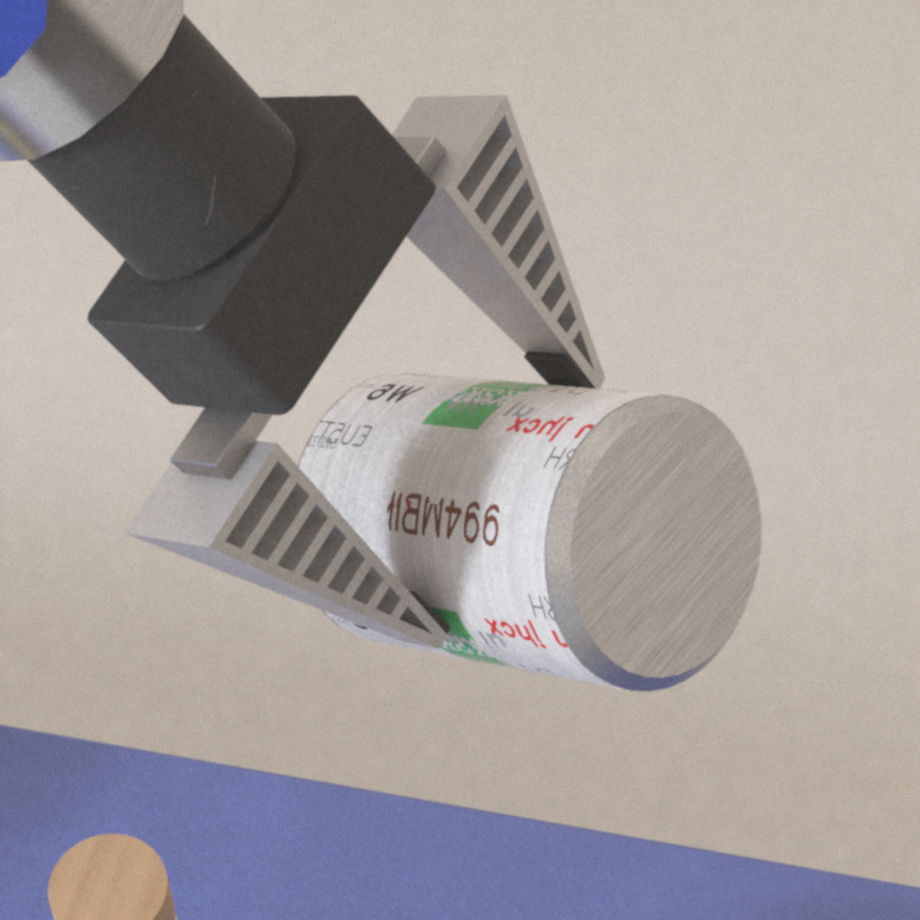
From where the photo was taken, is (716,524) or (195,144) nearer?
(195,144)

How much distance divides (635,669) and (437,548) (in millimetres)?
59

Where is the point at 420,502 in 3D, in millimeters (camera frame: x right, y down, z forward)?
(-10, 11, 767)

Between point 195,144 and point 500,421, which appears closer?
point 195,144

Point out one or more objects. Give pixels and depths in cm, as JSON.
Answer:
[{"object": "can", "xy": [549, 521], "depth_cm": 73.1}]

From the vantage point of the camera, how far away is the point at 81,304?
2.294m

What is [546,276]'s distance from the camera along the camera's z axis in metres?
0.777

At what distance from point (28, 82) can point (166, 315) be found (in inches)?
2.77

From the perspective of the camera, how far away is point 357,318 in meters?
2.276

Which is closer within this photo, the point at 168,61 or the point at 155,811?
the point at 168,61

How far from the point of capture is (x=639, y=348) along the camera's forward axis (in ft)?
7.384

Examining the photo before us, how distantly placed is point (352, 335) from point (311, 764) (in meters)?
0.363

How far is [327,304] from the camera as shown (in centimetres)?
71.5

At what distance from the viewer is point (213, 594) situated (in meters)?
2.143

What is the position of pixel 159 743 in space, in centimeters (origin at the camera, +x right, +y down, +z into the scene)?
(-20.5, 19.4, 207.7)

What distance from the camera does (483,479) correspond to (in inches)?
29.63

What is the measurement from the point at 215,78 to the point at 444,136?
0.086 meters

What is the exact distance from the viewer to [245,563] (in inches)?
28.20
